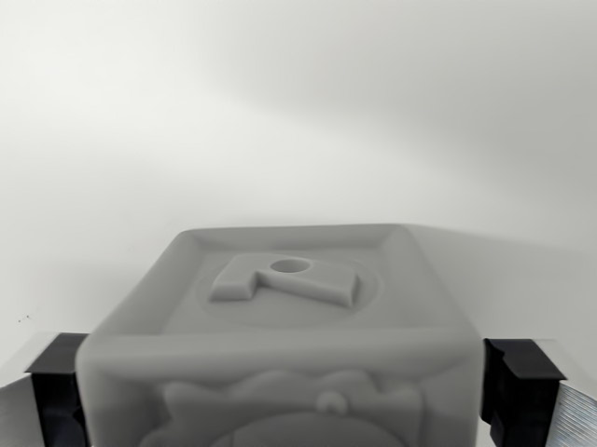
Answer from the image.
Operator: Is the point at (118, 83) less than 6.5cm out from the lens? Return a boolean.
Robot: False
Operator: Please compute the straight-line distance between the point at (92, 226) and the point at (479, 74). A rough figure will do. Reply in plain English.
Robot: In the real scene, the point at (92, 226) and the point at (479, 74) are separated by 9cm, point to point.
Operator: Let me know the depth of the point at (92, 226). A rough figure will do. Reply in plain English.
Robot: In camera coordinates, the point at (92, 226) has a depth of 11cm.
